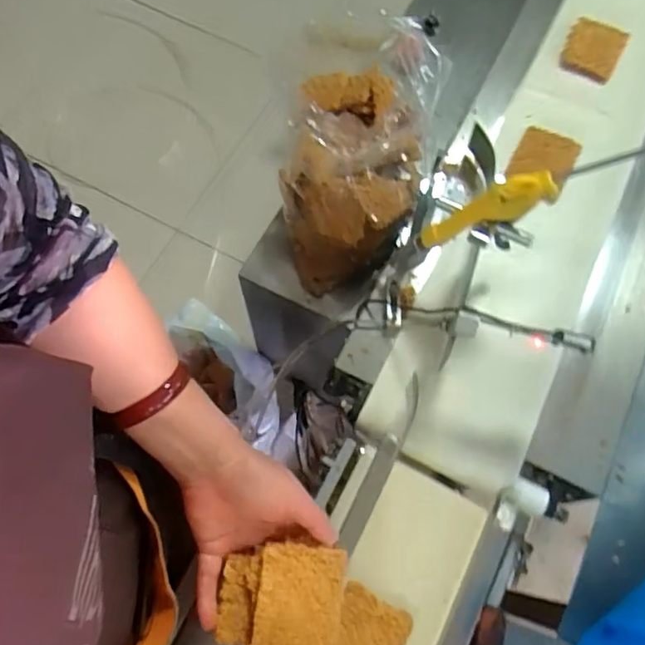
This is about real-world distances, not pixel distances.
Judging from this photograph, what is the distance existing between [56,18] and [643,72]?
135.1 cm

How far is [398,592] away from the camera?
0.547 meters

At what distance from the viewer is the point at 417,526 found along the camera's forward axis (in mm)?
576

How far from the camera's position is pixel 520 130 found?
2.465ft

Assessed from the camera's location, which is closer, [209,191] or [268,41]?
[268,41]

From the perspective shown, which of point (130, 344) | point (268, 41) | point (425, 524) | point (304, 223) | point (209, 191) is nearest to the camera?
point (130, 344)

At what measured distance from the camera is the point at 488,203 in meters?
0.540

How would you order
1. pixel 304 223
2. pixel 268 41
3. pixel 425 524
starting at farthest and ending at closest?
1. pixel 268 41
2. pixel 304 223
3. pixel 425 524

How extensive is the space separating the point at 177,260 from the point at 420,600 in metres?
1.065

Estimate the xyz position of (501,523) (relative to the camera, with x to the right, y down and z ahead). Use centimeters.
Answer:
(16.5, 18.4, 55.7)

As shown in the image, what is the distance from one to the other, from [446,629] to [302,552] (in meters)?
0.165

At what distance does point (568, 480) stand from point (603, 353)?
141mm

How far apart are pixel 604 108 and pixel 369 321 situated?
1.442 feet

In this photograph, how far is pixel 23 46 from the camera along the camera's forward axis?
1.518m

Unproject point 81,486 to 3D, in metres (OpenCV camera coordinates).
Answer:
(-0.108, 0.073, 0.268)

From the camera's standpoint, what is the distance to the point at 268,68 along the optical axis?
4.779 feet

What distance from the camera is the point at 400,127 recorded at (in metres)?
0.646

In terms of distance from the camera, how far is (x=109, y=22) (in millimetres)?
1417

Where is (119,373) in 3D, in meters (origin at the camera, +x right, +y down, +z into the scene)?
(-0.139, 0.035, 0.407)

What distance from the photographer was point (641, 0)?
2.682 feet

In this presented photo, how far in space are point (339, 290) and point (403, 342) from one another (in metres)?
0.149

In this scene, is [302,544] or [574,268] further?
[574,268]

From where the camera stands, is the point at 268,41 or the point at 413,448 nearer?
the point at 413,448
